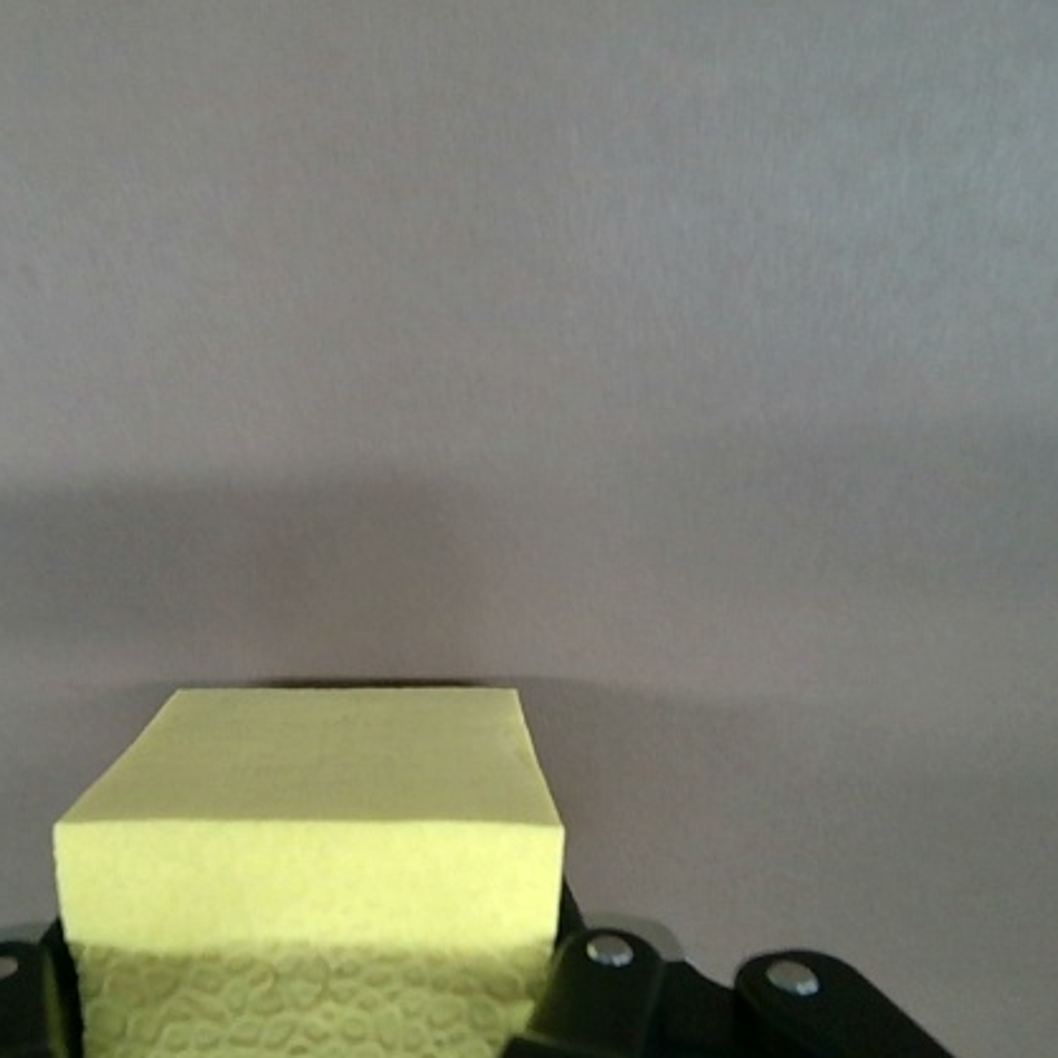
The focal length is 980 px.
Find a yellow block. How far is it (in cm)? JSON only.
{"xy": [310, 879], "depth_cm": 11.2}
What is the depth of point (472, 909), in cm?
11.3
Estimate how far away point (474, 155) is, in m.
0.173
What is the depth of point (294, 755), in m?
0.136
